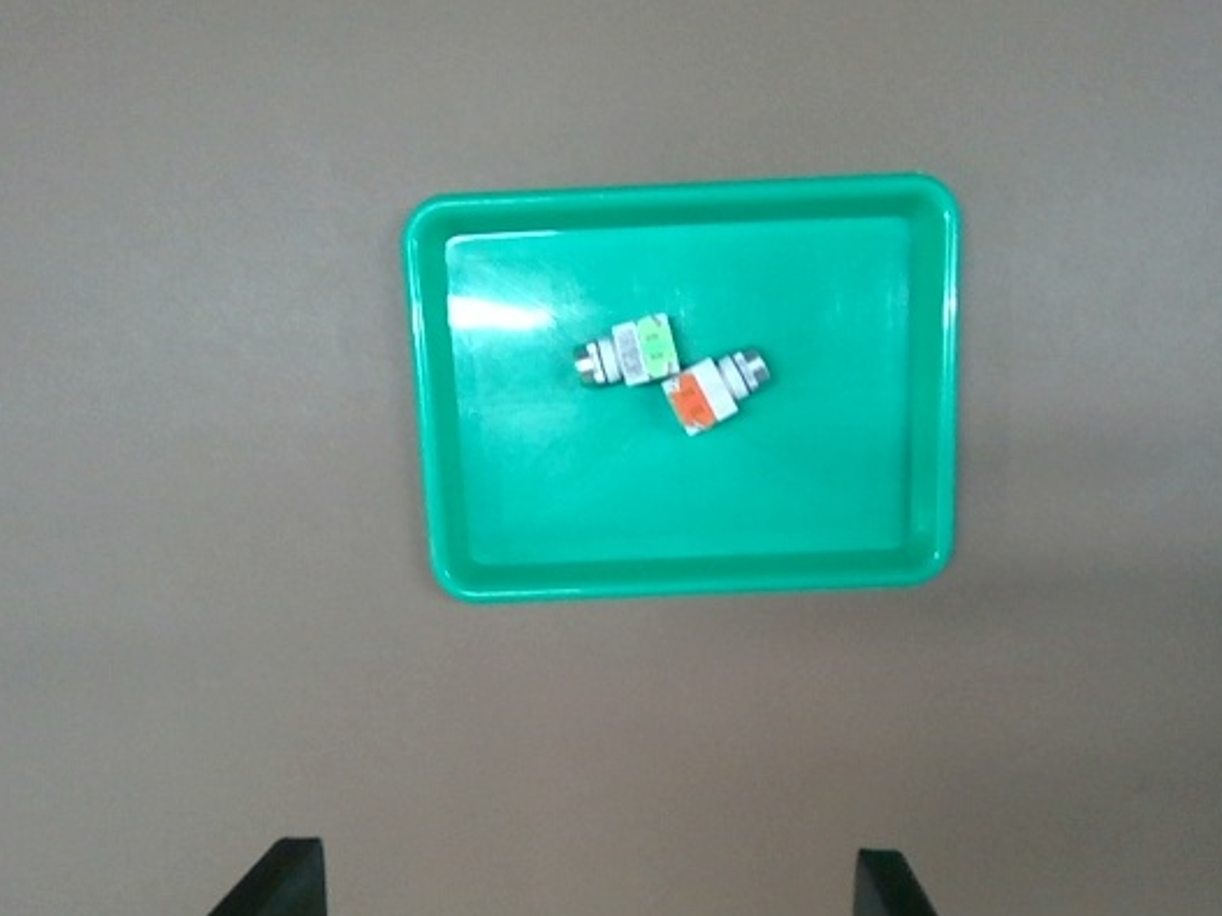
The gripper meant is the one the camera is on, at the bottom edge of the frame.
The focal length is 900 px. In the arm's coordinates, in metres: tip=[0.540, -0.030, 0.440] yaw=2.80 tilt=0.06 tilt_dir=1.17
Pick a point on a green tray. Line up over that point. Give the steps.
Green tray: pixel (571, 492)
Going straight down, the gripper lands at: (634, 555)
Error right in the picture ≈ -0.041 m
Error up in the picture ≈ 0.043 m
Picture right, in the arm's axes = (cos(yaw), sin(yaw)) = (cos(2.80), sin(2.80)) = (-0.942, 0.335)
Picture up, in the arm's axes = (-sin(yaw), cos(yaw)) = (-0.335, -0.942)
Move = error right × picture right + error up × picture up = -0.041 × (-0.942, 0.335) + 0.043 × (-0.335, -0.942) = (0.024, -0.054) m
New position = tip + move = (0.540, -0.030) + (0.024, -0.054) = (0.564, -0.084) m
Distance to move = √(0.024² + (-0.054)²) = 0.059 m
Lined up already (within 0.02 m)? 0.059 ≥ 0.02, so no
